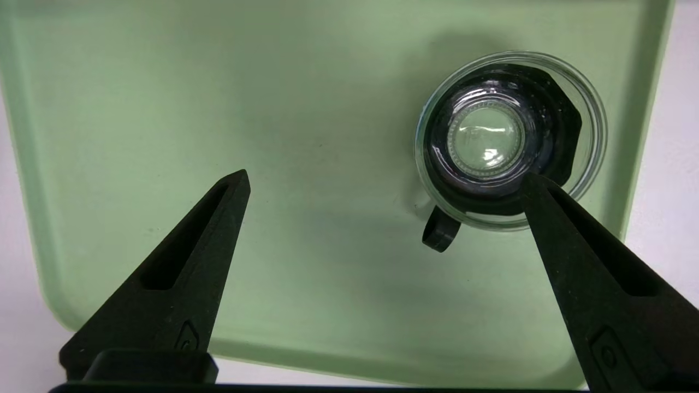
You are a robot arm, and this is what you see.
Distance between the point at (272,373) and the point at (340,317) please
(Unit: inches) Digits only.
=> 2.9
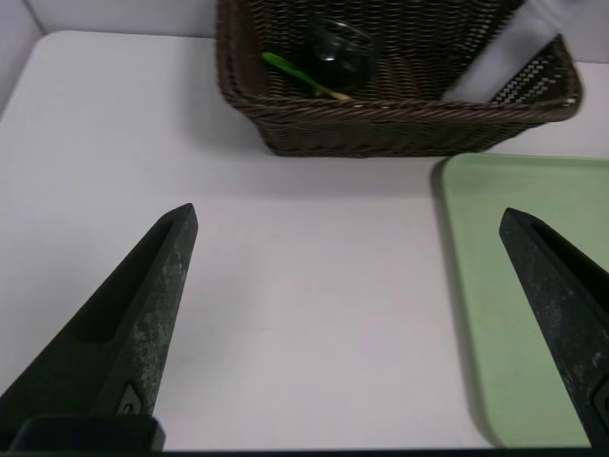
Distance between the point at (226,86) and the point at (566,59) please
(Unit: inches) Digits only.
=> 11.3
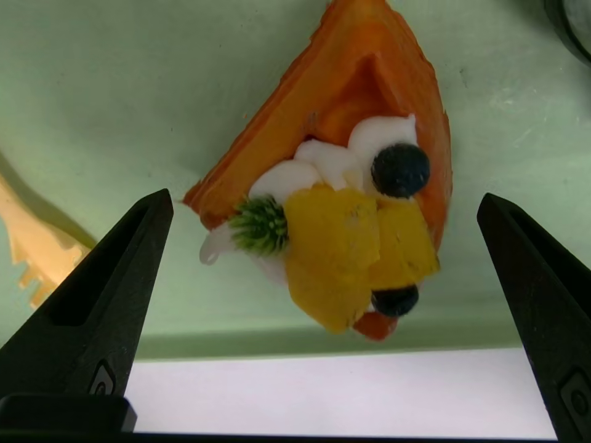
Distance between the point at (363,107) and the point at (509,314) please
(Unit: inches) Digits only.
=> 5.0
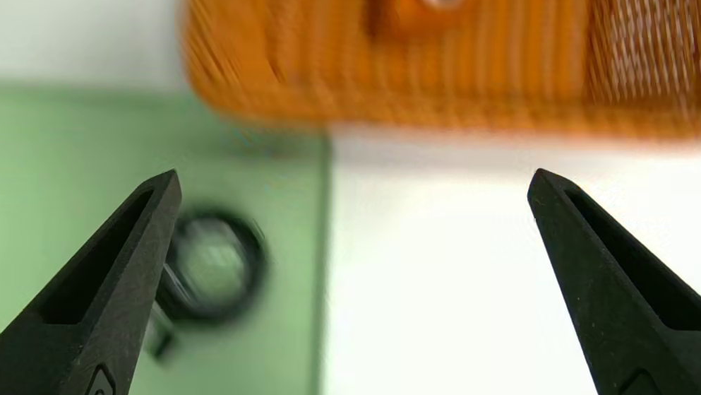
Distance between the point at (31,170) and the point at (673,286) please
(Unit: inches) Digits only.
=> 13.3
